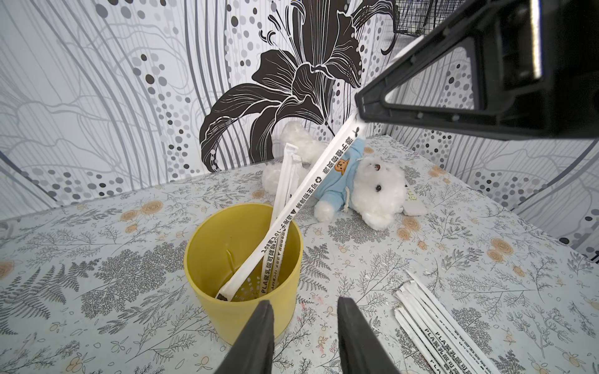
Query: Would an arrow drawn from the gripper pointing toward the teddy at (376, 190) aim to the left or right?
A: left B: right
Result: B: right
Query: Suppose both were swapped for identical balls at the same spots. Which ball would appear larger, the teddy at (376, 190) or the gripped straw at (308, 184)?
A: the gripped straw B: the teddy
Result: A: the gripped straw
